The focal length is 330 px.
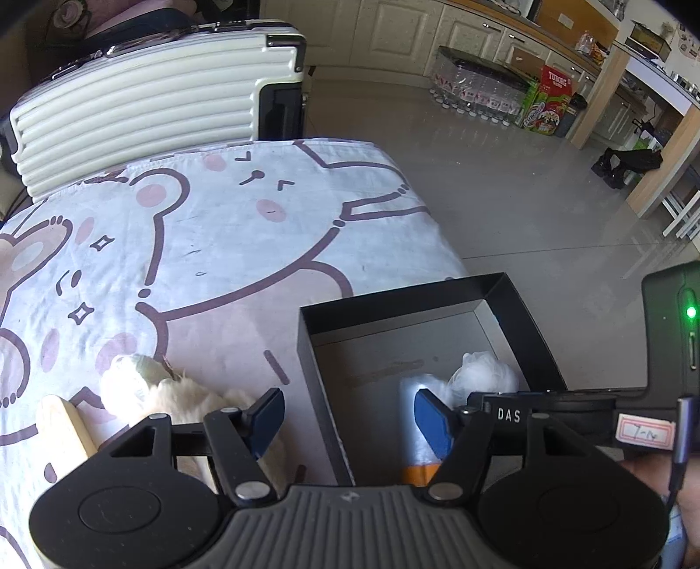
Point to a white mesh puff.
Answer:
(484, 377)

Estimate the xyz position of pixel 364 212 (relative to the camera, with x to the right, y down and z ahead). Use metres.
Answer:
(0.020, -0.131, 0.390)

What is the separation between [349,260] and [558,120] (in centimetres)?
163.9

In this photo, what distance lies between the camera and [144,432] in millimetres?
79

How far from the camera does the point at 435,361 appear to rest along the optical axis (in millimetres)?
298

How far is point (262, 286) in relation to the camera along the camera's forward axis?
0.312 meters

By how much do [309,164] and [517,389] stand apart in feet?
1.279

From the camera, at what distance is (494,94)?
100.5cm

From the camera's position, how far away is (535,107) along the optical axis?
107.8 centimetres

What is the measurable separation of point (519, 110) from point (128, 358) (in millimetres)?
1610

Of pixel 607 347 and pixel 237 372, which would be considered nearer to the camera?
pixel 237 372

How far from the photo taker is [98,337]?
254mm

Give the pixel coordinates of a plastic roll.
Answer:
[411,431]

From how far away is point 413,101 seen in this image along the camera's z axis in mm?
1075

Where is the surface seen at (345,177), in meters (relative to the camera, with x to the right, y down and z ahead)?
(-0.004, -0.194, 0.423)

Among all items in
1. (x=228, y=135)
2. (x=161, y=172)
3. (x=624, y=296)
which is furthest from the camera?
(x=624, y=296)

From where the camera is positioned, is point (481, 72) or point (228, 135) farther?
point (481, 72)

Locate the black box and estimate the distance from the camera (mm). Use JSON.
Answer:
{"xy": [516, 302], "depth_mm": 275}

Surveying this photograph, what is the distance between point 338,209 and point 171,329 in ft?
0.781

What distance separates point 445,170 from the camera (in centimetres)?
81.0
